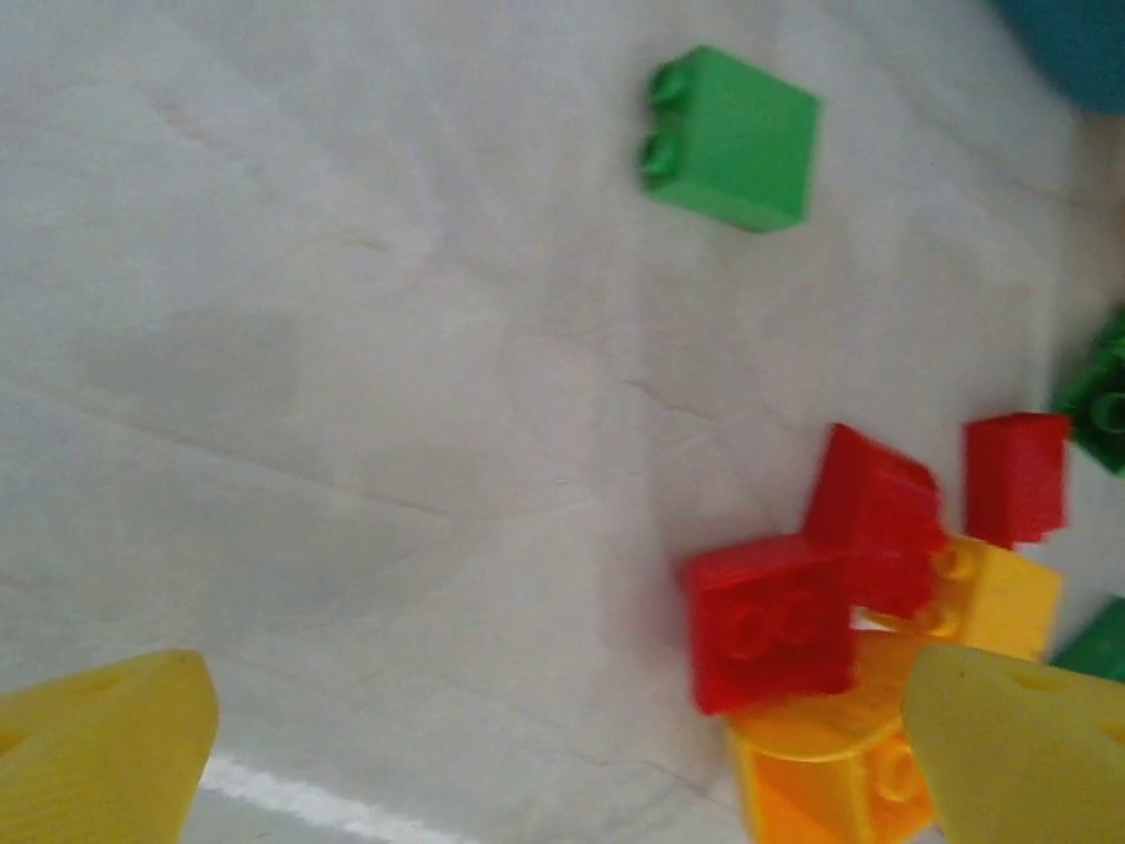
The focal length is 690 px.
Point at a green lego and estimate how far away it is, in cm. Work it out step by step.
Location: (728, 148)
Opposite edges: (653, 112), (811, 165)
Apparent span = √((811 - 653)² + (165 - 112)²) = 167 px
True span ≈ 4.1 cm
Distance = focal length × true span / apparent span = 690 × 4.1 / 167 = 16.9 cm
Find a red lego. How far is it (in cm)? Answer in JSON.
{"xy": [767, 598], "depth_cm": 16.4}
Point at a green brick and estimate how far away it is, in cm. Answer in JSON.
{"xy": [1092, 396], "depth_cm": 23.2}
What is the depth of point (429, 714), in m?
0.153
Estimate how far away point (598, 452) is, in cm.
16.6
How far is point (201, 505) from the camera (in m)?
0.130
